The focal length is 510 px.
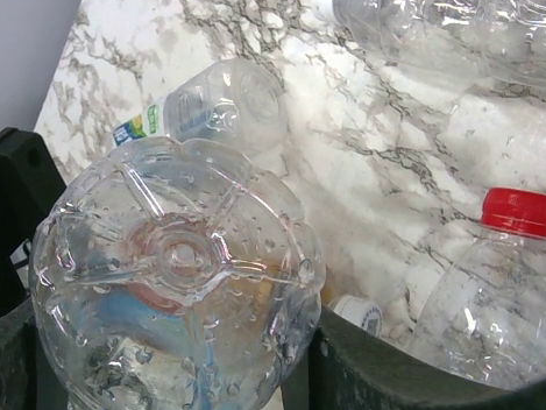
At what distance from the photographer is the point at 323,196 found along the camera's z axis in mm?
357

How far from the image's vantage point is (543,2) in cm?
28.3

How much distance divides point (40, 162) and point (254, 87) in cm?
18.8

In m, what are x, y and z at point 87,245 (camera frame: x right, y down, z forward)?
(-0.038, 0.008, 0.100)

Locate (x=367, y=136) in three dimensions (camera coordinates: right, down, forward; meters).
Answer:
(0.059, -0.044, 0.340)

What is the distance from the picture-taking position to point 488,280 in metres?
0.29

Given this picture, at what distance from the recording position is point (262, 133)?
0.37 metres

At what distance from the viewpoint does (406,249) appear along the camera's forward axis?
317mm

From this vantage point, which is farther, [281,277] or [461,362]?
[461,362]

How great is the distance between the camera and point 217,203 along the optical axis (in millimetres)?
108

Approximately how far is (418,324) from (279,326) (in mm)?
226

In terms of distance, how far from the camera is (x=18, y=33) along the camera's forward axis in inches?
24.12

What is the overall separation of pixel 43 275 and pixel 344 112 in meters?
0.28

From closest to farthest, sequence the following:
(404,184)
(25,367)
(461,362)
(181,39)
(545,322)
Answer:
(25,367) < (545,322) < (461,362) < (404,184) < (181,39)

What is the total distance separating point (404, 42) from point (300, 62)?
79 mm

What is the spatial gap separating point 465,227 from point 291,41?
0.19m

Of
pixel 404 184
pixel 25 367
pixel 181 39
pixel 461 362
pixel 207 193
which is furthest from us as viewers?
pixel 181 39

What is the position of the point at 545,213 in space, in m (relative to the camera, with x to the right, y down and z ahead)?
(0.116, 0.004, 0.237)

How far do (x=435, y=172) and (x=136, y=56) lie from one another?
1.116 ft

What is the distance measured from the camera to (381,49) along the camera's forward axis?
34.0cm

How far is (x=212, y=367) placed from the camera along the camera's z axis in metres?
0.10

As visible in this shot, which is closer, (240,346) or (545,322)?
(240,346)
